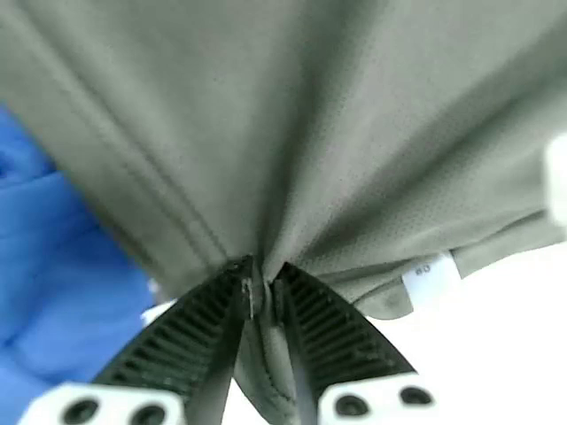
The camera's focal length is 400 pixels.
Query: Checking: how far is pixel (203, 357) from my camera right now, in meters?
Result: The depth is 0.09 m.
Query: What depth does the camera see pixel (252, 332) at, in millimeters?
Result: I'd say 133 mm.
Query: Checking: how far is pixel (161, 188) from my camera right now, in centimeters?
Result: 12 cm or so.
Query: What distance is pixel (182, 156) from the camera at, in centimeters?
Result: Pixel (182, 156) sits about 12 cm away.
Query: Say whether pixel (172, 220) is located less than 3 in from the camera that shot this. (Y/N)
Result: N
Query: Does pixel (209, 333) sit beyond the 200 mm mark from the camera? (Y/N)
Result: N
